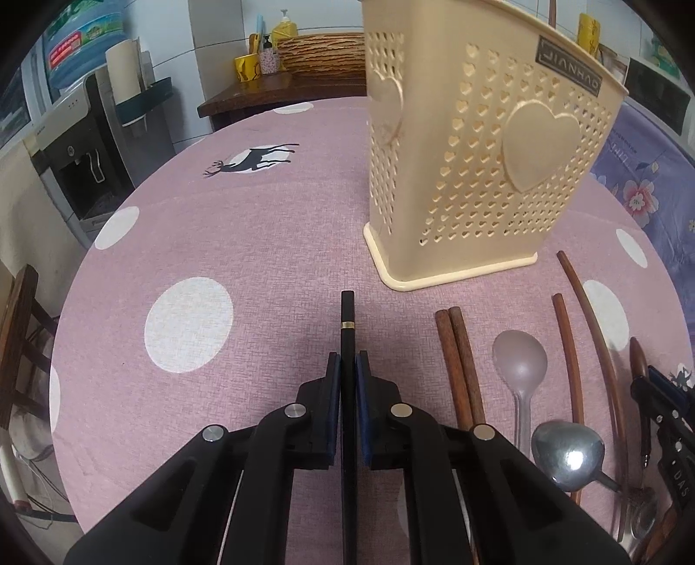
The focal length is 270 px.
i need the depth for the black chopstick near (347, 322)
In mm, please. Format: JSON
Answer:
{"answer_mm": 136}
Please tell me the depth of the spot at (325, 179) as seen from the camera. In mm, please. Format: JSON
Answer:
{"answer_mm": 229}
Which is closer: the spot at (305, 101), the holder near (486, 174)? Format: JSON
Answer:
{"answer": "holder near (486, 174)"}
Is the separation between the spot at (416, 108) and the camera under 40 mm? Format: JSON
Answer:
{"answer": false}
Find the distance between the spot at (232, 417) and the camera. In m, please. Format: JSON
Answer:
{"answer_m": 0.115}
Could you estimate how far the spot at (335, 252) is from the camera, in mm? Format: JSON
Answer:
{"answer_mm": 176}
